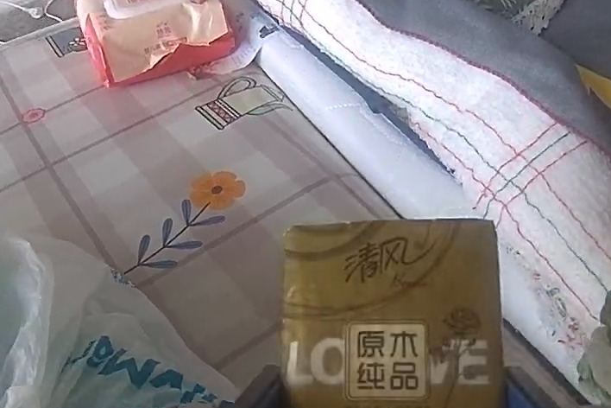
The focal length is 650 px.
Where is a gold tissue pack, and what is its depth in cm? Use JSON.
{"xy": [393, 309], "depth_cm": 14.8}
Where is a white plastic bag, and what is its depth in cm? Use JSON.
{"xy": [5, 332], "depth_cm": 20.7}
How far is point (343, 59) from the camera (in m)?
0.451
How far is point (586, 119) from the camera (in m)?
0.366
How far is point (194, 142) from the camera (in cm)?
44.4
